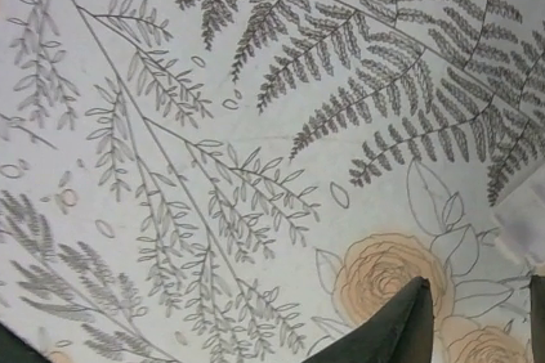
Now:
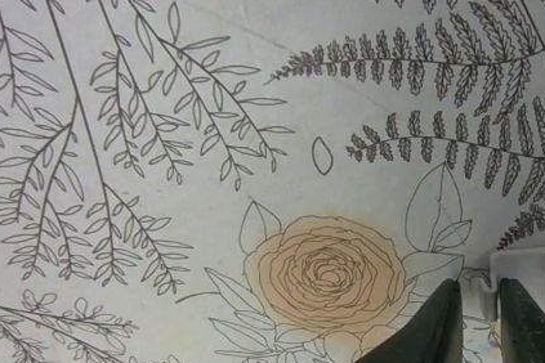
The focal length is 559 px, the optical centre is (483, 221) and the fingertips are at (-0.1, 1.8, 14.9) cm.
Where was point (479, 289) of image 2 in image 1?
[500, 247]
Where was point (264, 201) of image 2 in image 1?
[323, 246]
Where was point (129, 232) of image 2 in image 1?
[261, 308]
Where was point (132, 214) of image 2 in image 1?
[257, 294]
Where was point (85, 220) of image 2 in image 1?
[237, 311]
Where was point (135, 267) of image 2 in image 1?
[274, 335]
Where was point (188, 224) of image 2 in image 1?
[289, 286]
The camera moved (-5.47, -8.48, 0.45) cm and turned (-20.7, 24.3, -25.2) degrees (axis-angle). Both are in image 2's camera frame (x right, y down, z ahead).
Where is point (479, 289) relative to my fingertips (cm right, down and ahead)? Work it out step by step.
Match in image 1: (500, 247)
Lens distortion: small
Without the rotation = (500, 247) rotated by (20.7, -24.3, 25.2) degrees = (285, -16)
Disparity in y = -16 - 289 = -305 px
Pixels from centre = -16 - 221 = -237 px
Depth = (focal length * move down - pixels from centre * move ahead) / disparity = (559 * (-8.48) - (-237) * 0.45) / (-305) = (-4740.32 - (-106.65)) / (-305) = -4633.67 / (-305) = 15.2 cm
Right of the camera = (x - centre x) * depth / focal length = (479 - 483) * 15.2 / 559 = -0.1 cm
Down from the camera = (y - centre y) * depth / focal length = (289 - 221) * 15.2 / 559 = 1.8 cm
From the fingertips = (right, down, depth) - fingertips = (-0.1, 1.8, 15.2) - (-0.1, 1.8, 14.9) = (0.0, 0.0, 0.3) cm
Would closing now pinch that exact spot? yes
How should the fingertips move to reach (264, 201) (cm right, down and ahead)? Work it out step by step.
Match in image 1: (323, 246)
Lens distortion: small
Without the rotation = (323, 246) rotated by (20.7, -24.3, 25.2) degrees = (46, -146)
Disparity in y = -146 - 201 = -347 px
Pixels from centre = -146 - 221 = -367 px
Depth = (focal length * move down - pixels from centre * move ahead) / disparity = (559 * (-8.48) - (-367) * 0.45) / (-347) = (-4740.32 - (-165.15)) / (-347) = -4575.17 / (-347) = 13.2 cm
Right of the camera = (x - centre x) * depth / focal length = (264 - 483) * 13.2 / 559 = -5.2 cm
Down from the camera = (y - centre y) * depth / focal length = (201 - 221) * 13.2 / 559 = -0.5 cm
From the fingertips = (right, down, depth) - fingertips = (-5.2, -0.5, 13.2) - (-0.1, 1.8, 14.9) = (-5.1, -2.3, -1.7) cm
Would closing now pinch that exact spot? no
